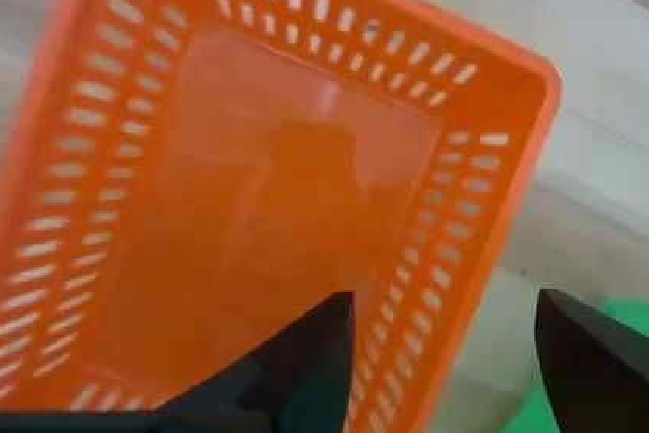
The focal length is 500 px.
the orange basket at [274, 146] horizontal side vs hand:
Left.
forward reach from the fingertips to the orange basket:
7.0 centimetres.
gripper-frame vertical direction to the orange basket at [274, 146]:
Up.
